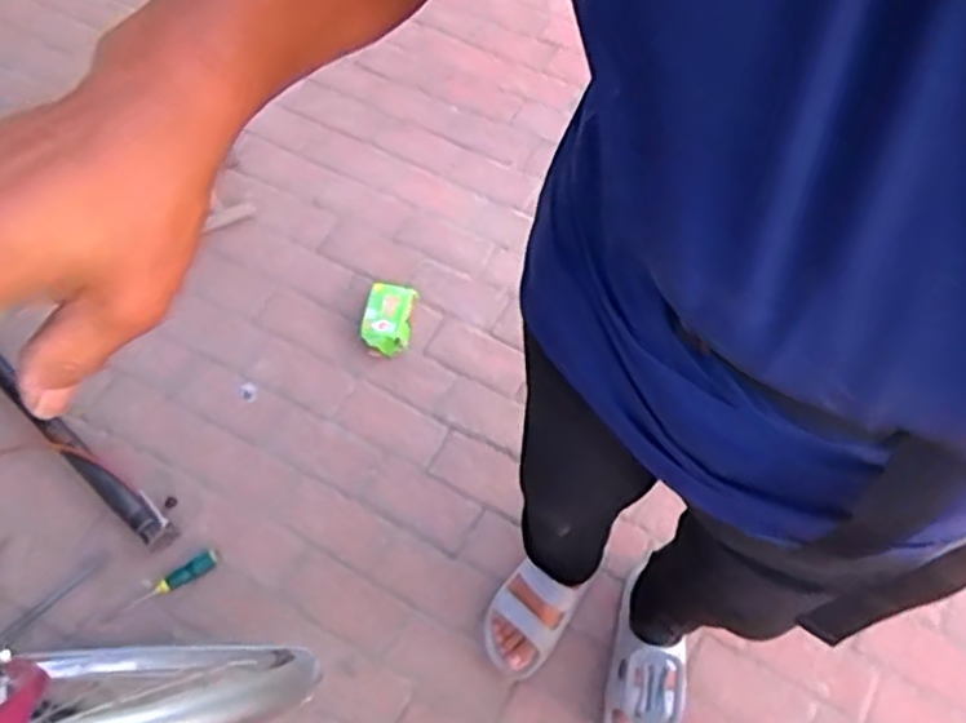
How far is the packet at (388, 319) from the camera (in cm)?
143.2
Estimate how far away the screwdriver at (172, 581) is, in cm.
118.5
